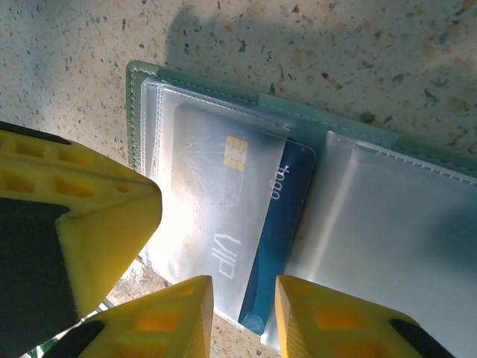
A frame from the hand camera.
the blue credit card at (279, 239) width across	1 cm
